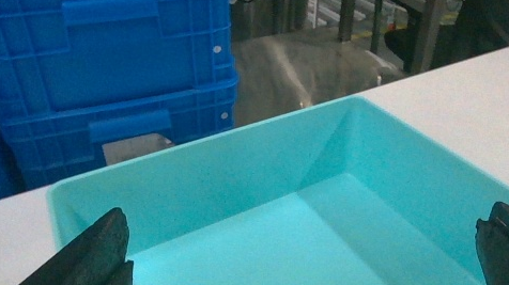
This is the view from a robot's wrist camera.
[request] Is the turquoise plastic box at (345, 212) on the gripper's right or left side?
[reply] Right.
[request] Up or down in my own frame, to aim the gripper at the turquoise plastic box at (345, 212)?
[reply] Down.
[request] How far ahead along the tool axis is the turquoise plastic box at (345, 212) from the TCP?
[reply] 26.5 cm.
